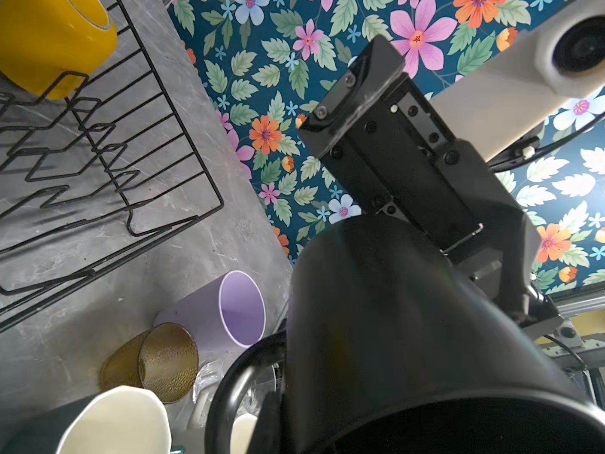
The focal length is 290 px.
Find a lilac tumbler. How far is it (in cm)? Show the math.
Location: (217, 327)
Endpoints: (196, 290), (230, 350)
Size in pixels = √((230 - 196)² + (350 - 290)²) = 69 px
True size ≈ 7.7 cm
Distance = focal length × true size / size in pixels = 290 × 7.7 / 69 = 32.4 cm
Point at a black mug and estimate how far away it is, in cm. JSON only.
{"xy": [472, 391], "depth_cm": 5.6}
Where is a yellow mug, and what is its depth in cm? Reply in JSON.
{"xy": [45, 30], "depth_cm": 26.1}
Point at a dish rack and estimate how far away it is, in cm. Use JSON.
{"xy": [42, 189], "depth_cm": 30.7}
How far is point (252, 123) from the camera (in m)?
0.75
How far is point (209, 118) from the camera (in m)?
0.66
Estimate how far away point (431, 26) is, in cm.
57.8
